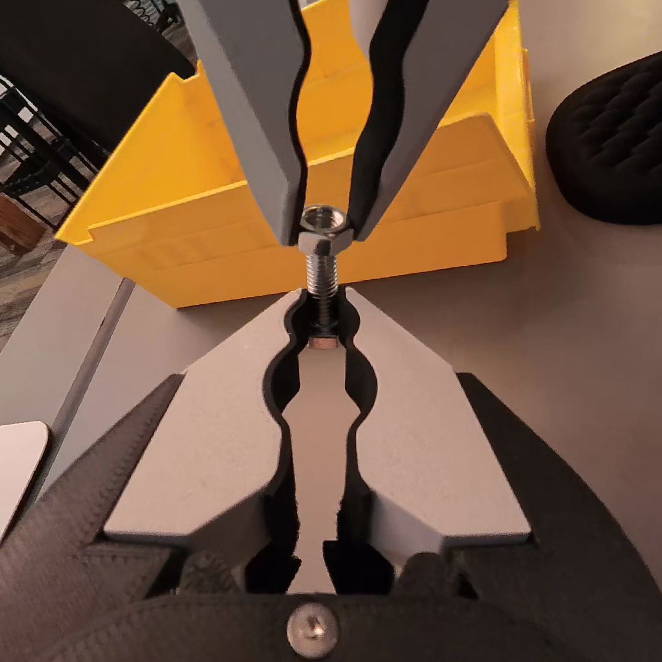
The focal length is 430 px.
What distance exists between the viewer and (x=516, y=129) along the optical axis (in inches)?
9.03

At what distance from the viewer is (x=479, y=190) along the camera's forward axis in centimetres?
20.3

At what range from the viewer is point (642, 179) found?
0.722ft

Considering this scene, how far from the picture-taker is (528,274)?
23.9 cm

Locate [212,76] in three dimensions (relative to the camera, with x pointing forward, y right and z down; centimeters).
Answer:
(8.8, -2.5, -5.3)

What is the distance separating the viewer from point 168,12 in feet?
13.693

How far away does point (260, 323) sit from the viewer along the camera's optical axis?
11.3cm

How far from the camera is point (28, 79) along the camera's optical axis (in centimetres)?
71.2

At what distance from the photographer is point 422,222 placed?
227mm

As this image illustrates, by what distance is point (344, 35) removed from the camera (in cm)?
33.7

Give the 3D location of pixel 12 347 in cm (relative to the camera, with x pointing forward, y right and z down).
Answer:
(45.9, -34.3, 1.7)

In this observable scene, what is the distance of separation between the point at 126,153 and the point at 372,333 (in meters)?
0.326

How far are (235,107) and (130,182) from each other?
297 mm

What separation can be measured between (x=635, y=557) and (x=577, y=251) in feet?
0.687

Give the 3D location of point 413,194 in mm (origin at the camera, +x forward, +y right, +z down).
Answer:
(210, 40, -67)
